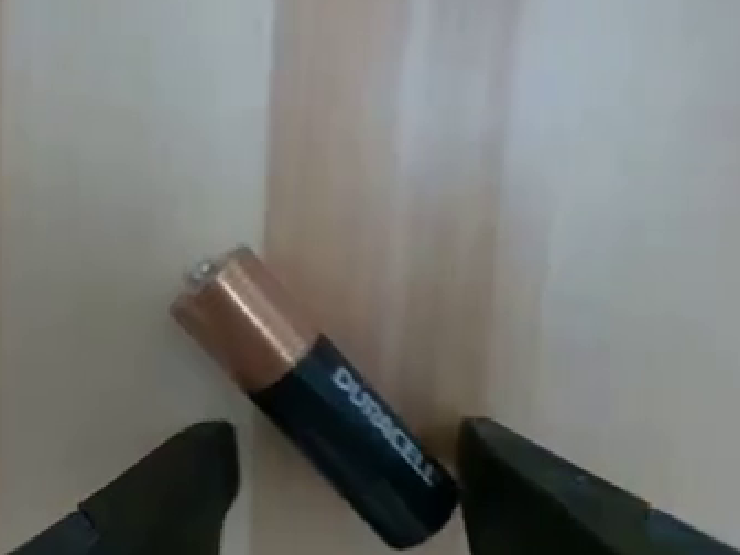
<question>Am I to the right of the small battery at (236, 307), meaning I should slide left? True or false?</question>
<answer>true</answer>
